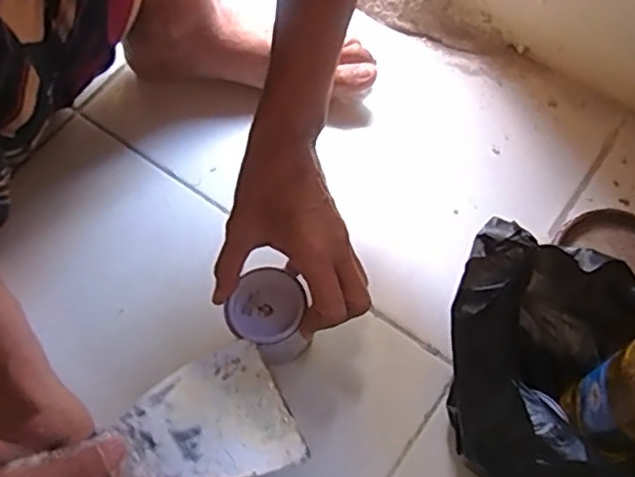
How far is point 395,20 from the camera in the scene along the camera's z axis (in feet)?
1.924

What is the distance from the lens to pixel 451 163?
0.529 meters

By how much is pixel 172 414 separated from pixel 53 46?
24.7cm

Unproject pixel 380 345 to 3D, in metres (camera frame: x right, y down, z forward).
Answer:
(0.048, 0.081, 0.464)

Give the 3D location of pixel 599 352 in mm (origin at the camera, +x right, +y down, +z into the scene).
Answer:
(203, 82, 426)

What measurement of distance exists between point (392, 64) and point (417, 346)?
272mm

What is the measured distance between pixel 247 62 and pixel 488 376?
0.325 meters

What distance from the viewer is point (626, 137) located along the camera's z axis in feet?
1.689

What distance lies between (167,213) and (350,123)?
17.3cm

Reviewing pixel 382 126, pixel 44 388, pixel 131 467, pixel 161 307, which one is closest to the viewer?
pixel 131 467

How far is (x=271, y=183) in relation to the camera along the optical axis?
39.8cm

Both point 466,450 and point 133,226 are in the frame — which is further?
point 133,226

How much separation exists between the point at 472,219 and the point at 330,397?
7.26 inches

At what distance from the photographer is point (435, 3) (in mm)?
567

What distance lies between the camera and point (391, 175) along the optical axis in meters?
0.533

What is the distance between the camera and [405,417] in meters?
0.440

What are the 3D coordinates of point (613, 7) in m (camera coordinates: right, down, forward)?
(0.233, -0.181, 0.479)

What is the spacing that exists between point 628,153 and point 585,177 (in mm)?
42

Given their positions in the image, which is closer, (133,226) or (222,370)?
(222,370)

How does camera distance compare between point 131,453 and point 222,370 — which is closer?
point 131,453

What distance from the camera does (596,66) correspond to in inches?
20.44

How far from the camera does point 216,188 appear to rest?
1.755ft

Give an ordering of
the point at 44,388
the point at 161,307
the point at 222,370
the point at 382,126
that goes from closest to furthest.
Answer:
the point at 222,370 < the point at 44,388 < the point at 161,307 < the point at 382,126
